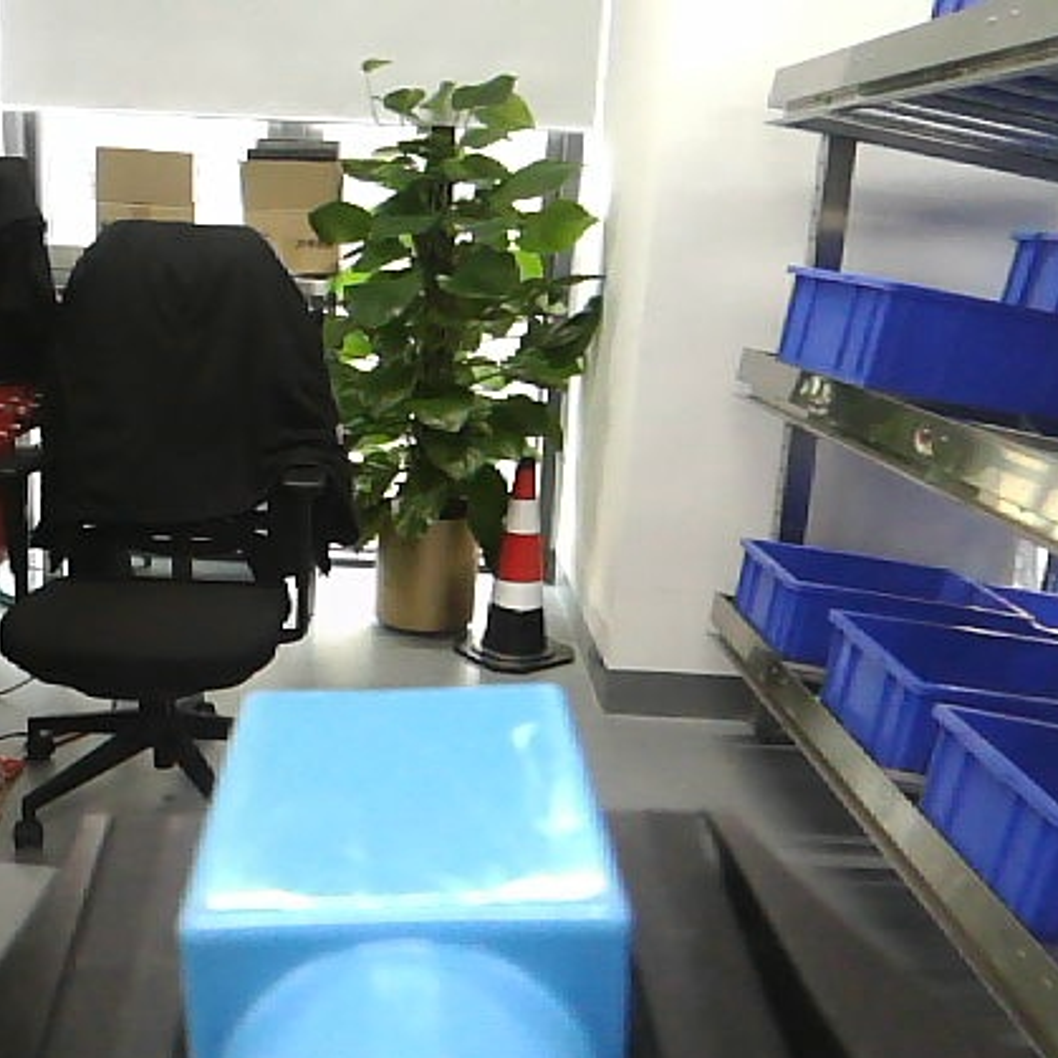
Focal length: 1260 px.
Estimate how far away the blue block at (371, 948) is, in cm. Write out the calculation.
Actual span ≈ 2.8 cm
Endpoints: (183, 948), (627, 948)
Span in the image = 627 - 183 = 444 px
Distance from the camera = focal length * actual span / span in the image = 1260 * 2.8 / 444 = 7.9 cm
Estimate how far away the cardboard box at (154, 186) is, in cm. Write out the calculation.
Actual span ≈ 22.0 cm
Endpoints: (97, 186), (193, 186)
Span in the image = 193 - 97 = 96 px
Distance from the camera = focal length * actual span / span in the image = 1260 * 22.0 / 96 = 288.8 cm
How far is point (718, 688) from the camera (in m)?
2.765
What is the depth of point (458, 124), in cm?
309.8
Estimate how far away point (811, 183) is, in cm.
250.2
